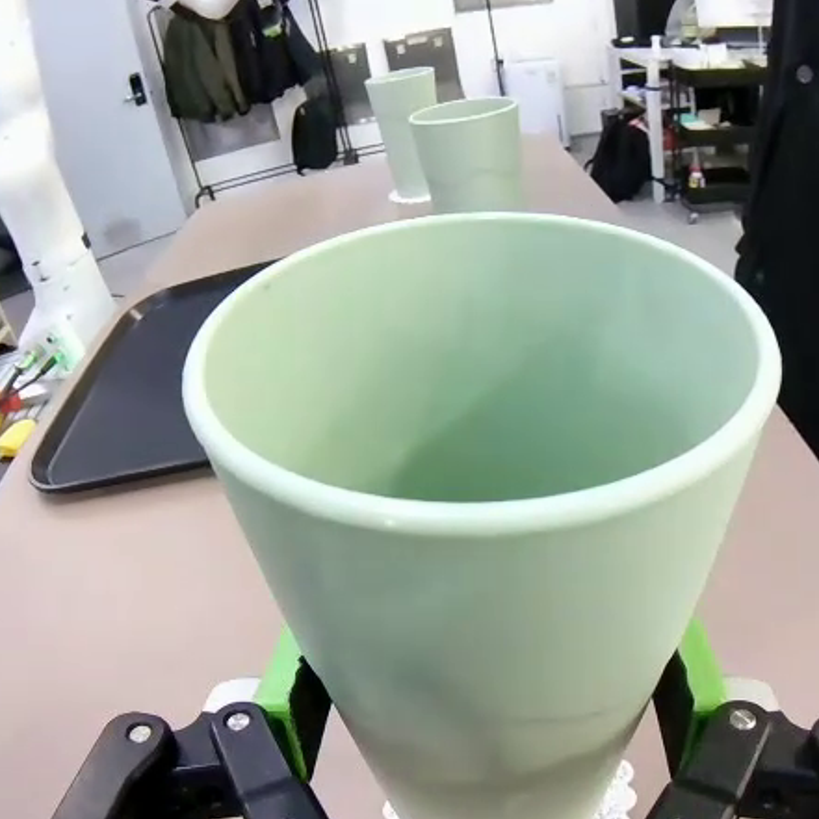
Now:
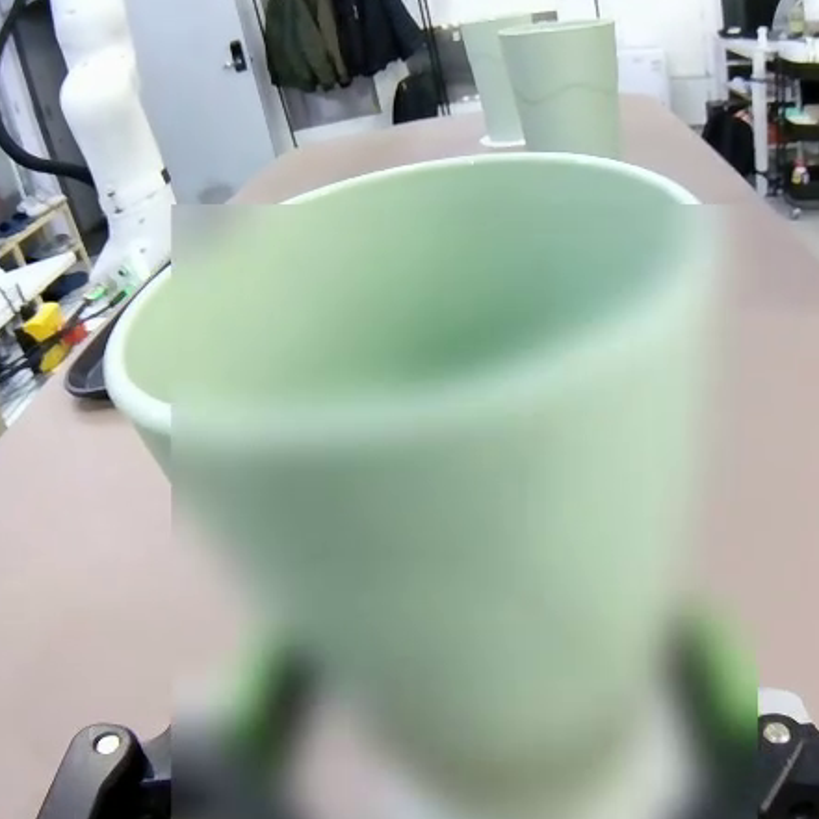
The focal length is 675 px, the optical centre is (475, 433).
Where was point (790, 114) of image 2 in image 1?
[685, 120]
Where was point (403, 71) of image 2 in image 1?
[301, 96]
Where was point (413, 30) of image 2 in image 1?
[309, 55]
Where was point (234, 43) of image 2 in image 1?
[134, 76]
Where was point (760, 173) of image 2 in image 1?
[657, 180]
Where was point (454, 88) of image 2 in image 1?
[351, 108]
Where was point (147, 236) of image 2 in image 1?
[72, 303]
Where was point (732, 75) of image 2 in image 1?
[627, 83]
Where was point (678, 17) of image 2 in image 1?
[572, 28]
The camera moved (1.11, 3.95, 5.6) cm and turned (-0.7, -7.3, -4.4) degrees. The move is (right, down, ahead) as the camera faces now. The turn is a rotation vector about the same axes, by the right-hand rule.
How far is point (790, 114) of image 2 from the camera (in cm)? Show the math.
Match in image 1: (685, 120)
Lens distortion: too large to triangulate
Depth by eye ≈ 251.8 cm
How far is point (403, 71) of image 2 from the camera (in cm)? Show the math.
Match in image 1: (301, 96)
Lens distortion: too large to triangulate
Depth by eye ≈ 375.5 cm
